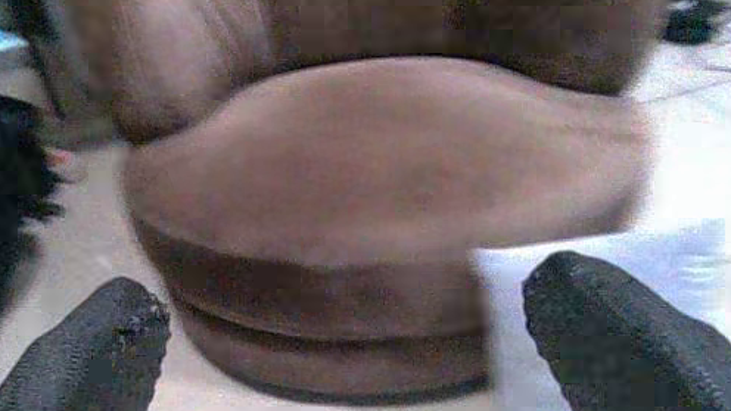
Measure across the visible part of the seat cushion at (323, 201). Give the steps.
Physical size ≈ 69.9 cm
Edge pixels: (131, 211), (639, 187)
Size in the image = √((639 - 131)² + (211 - 187)²) = 509 px
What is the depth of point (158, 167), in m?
0.88
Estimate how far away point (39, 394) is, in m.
0.07
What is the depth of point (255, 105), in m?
0.95
